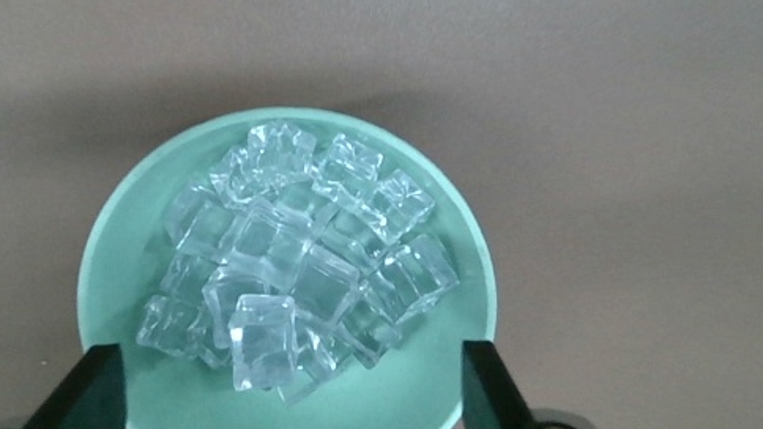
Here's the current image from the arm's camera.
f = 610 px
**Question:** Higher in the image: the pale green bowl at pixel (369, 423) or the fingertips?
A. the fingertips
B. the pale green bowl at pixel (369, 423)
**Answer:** A. the fingertips

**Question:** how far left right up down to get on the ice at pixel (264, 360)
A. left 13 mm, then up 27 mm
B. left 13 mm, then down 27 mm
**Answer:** B. left 13 mm, then down 27 mm

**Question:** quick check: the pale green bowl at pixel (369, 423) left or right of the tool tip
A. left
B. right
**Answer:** B. right

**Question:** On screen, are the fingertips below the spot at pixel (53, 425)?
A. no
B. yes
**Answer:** A. no

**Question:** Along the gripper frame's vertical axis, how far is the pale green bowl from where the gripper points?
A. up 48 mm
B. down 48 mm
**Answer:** B. down 48 mm

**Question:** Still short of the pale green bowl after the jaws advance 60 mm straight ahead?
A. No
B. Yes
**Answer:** A. No

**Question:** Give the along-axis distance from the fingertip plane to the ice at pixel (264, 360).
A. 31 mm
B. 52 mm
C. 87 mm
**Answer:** B. 52 mm

